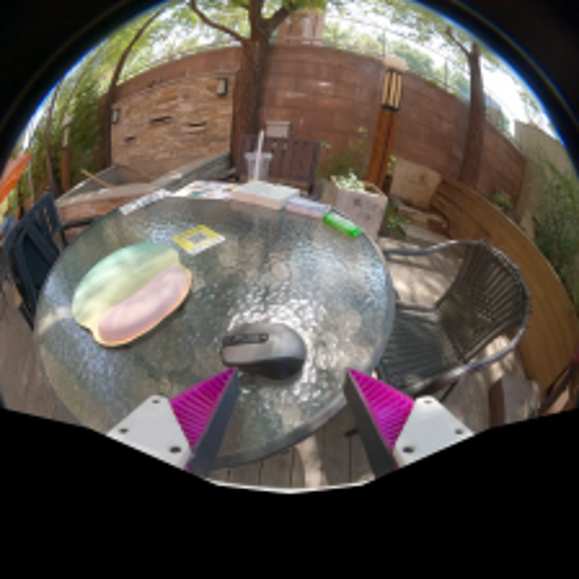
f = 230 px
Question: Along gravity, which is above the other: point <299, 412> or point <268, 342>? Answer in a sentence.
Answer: It's point <268, 342>.

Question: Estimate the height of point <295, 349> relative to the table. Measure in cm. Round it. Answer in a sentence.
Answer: It's 3 cm up.

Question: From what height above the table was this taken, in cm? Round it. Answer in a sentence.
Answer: The camera is at 22 cm.

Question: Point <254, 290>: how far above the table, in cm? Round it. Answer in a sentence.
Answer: It's 0 cm up.

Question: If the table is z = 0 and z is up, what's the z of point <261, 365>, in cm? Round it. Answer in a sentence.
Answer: It's 2 cm up.

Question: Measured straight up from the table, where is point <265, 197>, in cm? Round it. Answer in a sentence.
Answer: Its height is 3 cm.

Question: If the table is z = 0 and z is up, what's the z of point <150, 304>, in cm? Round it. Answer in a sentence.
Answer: Its height is 2 cm.

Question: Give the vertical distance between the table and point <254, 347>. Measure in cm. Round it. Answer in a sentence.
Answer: It's 3 cm up.

